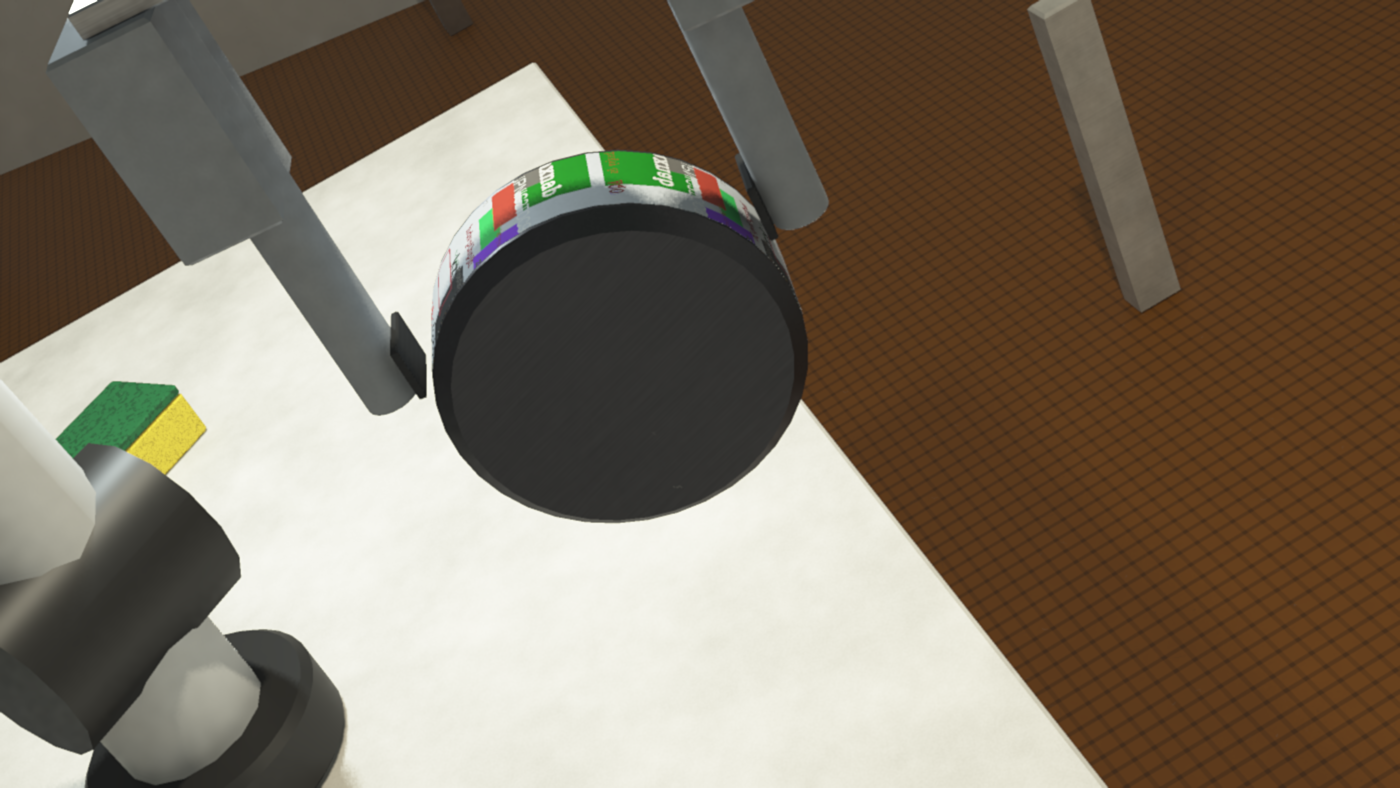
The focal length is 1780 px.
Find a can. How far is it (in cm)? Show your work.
Pixel: (615, 338)
Edges: (431, 336), (806, 336)
Size in pixels = 806 - 431 = 375 px
Actual size ≈ 8.3 cm
Depth = focal length * actual size / size in pixels = 1780 * 8.3 / 375 = 39.4 cm
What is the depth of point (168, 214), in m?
0.362
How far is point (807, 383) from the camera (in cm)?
250.3
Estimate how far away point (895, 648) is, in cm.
70.1
